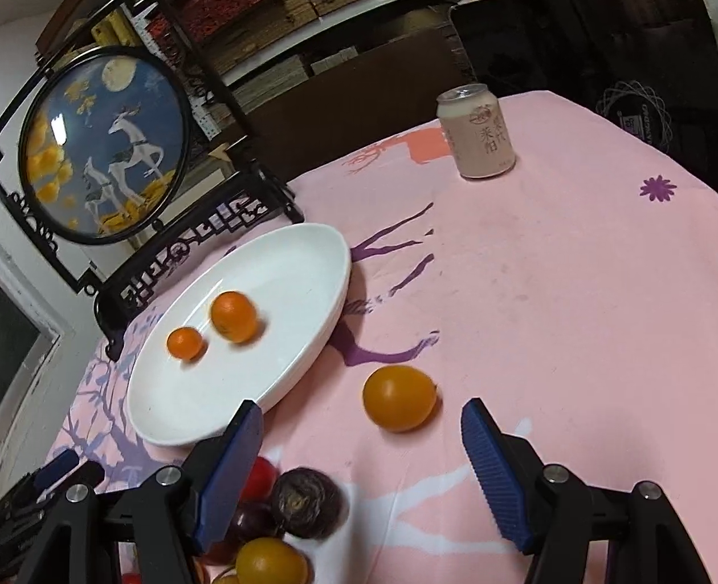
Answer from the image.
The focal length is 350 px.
Give me the depth of the lone orange fruit seen at (399,397).
Options: 23.5 centimeters | 33.1 centimeters | 16.7 centimeters | 11.8 centimeters
=> 16.7 centimeters
Which is nearer to the camera, would you say: the surface at (349,378) or the surface at (250,256)?
Options: the surface at (349,378) | the surface at (250,256)
=> the surface at (349,378)
Estimate the distance from the camera to the surface at (199,159).
Options: 470.3 centimeters | 234.5 centimeters | 58.3 centimeters | 117.0 centimeters
=> 117.0 centimeters
Is the surface at (571,353) at a shallower depth than the surface at (245,305)?
Options: Yes | No
=> Yes
Quick one: how much further out is the surface at (280,504) than the surface at (498,555)?
Options: 4.8 centimeters | 2.5 centimeters | 1.3 centimeters
=> 4.8 centimeters
Estimate the distance that separates the lone orange fruit seen at (399,397) and the surface at (498,555).
Options: 5.0 centimeters | 9.2 centimeters | 16.8 centimeters | 2.8 centimeters
=> 9.2 centimeters
How far does the surface at (250,256) sit from the surface at (349,378)?
Options: 15.7 centimeters | 32.6 centimeters | 22.6 centimeters
=> 22.6 centimeters
